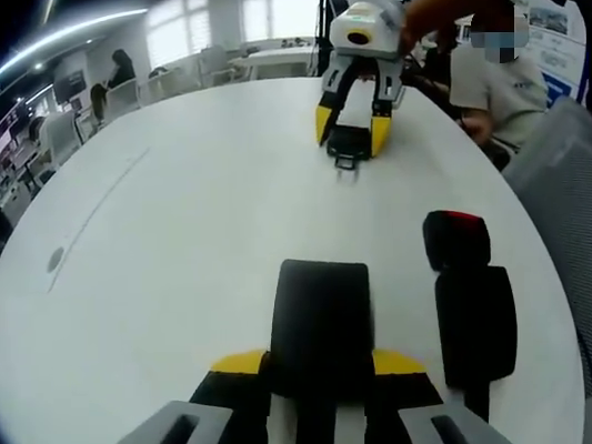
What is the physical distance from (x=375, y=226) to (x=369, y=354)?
12.2cm

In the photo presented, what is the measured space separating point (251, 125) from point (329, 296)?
0.34 metres

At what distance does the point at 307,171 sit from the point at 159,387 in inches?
9.66

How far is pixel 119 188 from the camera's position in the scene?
28.1 centimetres

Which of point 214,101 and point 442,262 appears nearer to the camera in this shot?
point 442,262

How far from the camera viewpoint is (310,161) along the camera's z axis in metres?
0.27

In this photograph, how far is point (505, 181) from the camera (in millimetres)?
244

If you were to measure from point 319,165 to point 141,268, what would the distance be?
0.705ft

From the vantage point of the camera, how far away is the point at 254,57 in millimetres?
1667

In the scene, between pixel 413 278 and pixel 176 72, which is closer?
pixel 413 278

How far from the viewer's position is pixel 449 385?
3.71 inches

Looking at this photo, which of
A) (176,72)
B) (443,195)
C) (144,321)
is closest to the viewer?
(144,321)

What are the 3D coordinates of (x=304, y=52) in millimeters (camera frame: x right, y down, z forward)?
(45, -1443, 1619)

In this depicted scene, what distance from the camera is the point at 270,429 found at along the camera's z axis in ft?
0.30

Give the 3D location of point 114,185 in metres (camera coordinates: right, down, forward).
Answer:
(-0.289, -0.063, 0.290)

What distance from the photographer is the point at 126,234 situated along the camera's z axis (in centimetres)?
21.0

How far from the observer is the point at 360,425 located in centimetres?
9.0

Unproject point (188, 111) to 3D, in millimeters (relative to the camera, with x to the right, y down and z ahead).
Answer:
(-273, -280, 500)

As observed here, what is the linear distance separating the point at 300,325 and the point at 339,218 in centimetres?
11.8

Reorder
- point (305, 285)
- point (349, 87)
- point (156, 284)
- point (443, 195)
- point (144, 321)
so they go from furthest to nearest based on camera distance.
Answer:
point (349, 87), point (443, 195), point (156, 284), point (144, 321), point (305, 285)

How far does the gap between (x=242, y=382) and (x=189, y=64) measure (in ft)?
12.89

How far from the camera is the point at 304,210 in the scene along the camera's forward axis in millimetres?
213

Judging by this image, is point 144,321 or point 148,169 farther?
point 148,169
